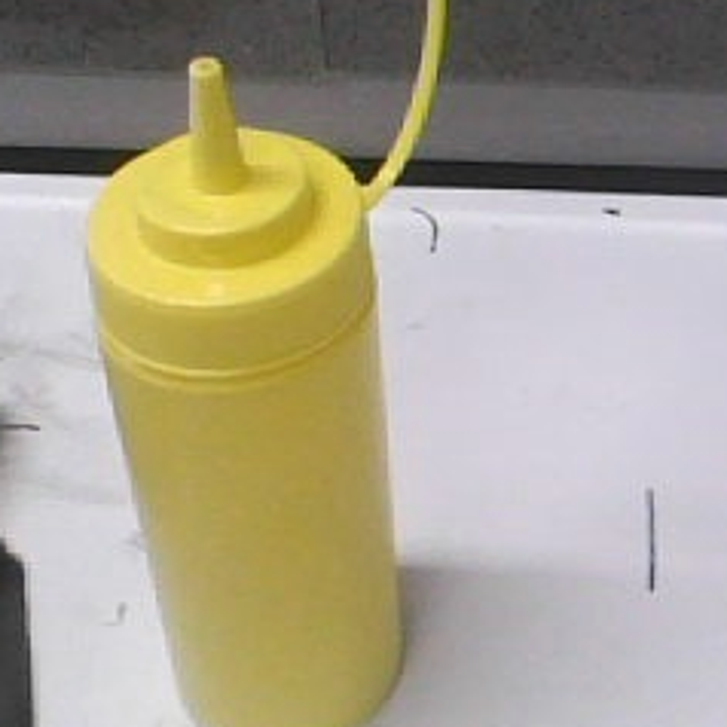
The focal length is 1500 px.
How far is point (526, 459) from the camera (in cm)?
48.0
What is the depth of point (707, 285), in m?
0.544
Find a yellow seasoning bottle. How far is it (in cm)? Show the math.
Position in the image: (224, 239)
Edge pixels: (92, 286), (375, 315)
Span in the image = √((375 - 92)² + (315 - 286)²) = 284 px
True span ≈ 6.1 cm
Distance = focal length × true span / span in the image = 1500 × 6.1 / 284 = 32.2 cm
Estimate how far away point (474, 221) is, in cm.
57.5
